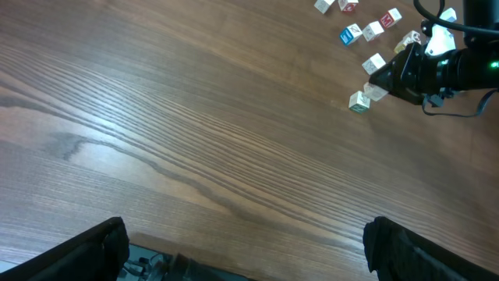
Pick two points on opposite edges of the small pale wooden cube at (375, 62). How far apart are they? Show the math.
Physical size ≈ 3.9 cm
Edge pixels: (366, 69), (381, 58)
Size in the image = √((381 - 366)² + (69 - 58)²) = 19 px
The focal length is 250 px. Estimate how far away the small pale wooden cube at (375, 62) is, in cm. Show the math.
Distance from the camera = focal length · physical size / size in the image = 250 · 3.9 / 19 = 51.3 cm
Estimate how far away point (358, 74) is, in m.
0.566
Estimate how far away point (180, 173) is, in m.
0.415
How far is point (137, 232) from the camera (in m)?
0.378
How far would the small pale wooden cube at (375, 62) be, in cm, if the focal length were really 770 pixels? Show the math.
Distance from the camera = focal length · physical size / size in the image = 770 · 3.9 / 19 = 158.1 cm
